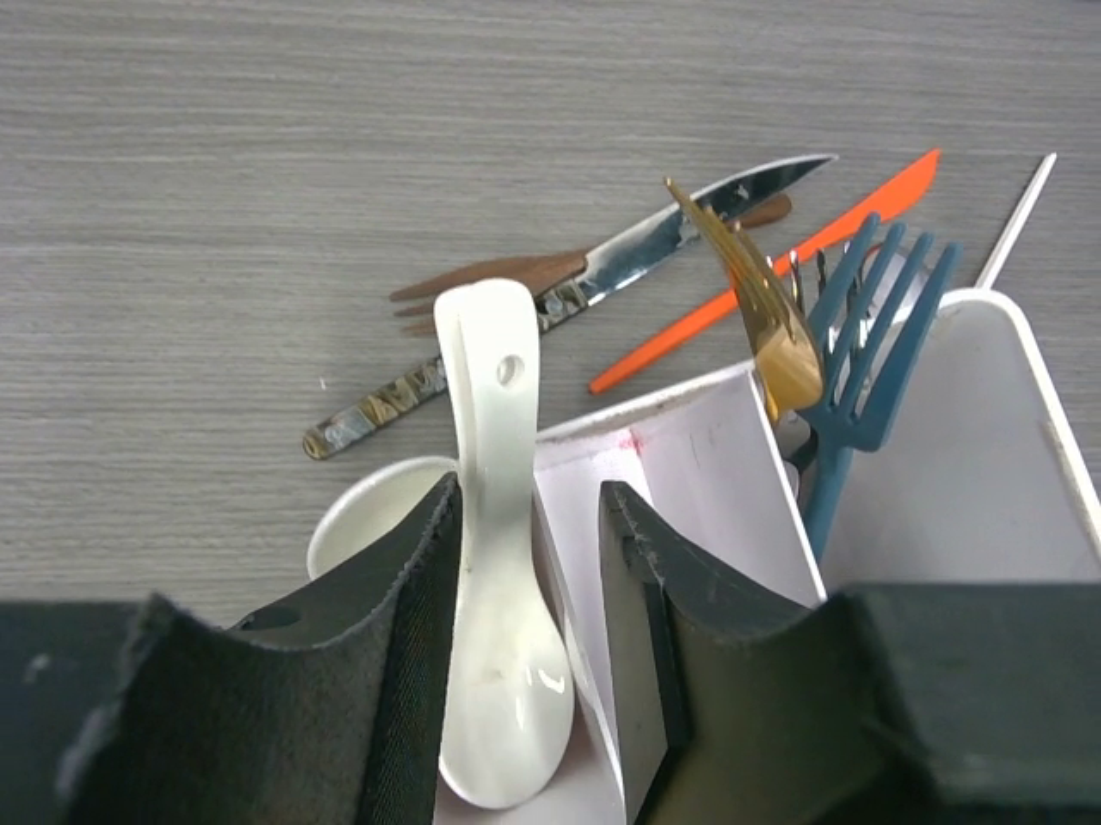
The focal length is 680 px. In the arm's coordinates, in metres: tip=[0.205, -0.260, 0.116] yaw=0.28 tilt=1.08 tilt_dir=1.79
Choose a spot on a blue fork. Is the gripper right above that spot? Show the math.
Blue fork: at (843, 428)
Where the gripper would land: (535, 500)
Offset right in the picture: about 0.059 m
Offset up in the picture: about 0.013 m
Picture right, in the arm's axes = (cos(yaw), sin(yaw)) = (cos(0.28), sin(0.28)) = (0.961, 0.276)
Picture up, in the arm's axes = (-sin(yaw), cos(yaw)) = (-0.276, 0.961)
Move = offset right * picture right + offset up * picture up = 0.059 * (0.961, 0.276) + 0.013 * (-0.276, 0.961) = (0.053, 0.029) m
Target = tip + move = (0.205, -0.260) + (0.053, 0.029) = (0.258, -0.231) m
Length of the move = sqrt(0.053^2 + 0.029^2) = 0.060 m
Lined up (within 0.02 m)? 0.060 >= 0.02, so no
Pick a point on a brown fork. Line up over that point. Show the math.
Brown fork: at (541, 274)
Where the gripper would land: (535, 500)
Offset right in the picture: about 0.010 m
Offset up in the picture: about 0.094 m
Picture right, in the arm's axes = (cos(yaw), sin(yaw)) = (cos(0.28), sin(0.28)) = (0.961, 0.276)
Picture up, in the arm's axes = (-sin(yaw), cos(yaw)) = (-0.276, 0.961)
Move = offset right * picture right + offset up * picture up = 0.010 * (0.961, 0.276) + 0.094 * (-0.276, 0.961) = (-0.016, 0.093) m
Target = tip + move = (0.205, -0.260) + (-0.016, 0.093) = (0.189, -0.167) m
Length of the move = sqrt((-0.016)^2 + 0.093^2) = 0.094 m
Lined up already (within 0.02 m)? 0.094 >= 0.02, so no
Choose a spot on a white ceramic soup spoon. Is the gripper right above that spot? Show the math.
White ceramic soup spoon: at (510, 683)
Where the gripper would land: (535, 500)
Offset right in the picture: about -0.004 m
Offset up in the picture: about -0.045 m
Picture right, in the arm's axes = (cos(yaw), sin(yaw)) = (cos(0.28), sin(0.28)) = (0.961, 0.276)
Picture up, in the arm's axes = (-sin(yaw), cos(yaw)) = (-0.276, 0.961)
Move = offset right * picture right + offset up * picture up = -0.004 * (0.961, 0.276) + (-0.045) * (-0.276, 0.961) = (0.009, -0.044) m
Target = tip + move = (0.205, -0.260) + (0.009, -0.044) = (0.214, -0.304) m
Length of the move = sqrt(0.009^2 + (-0.044)^2) = 0.045 m
Lined up (within 0.02 m)? 0.045 >= 0.02, so no
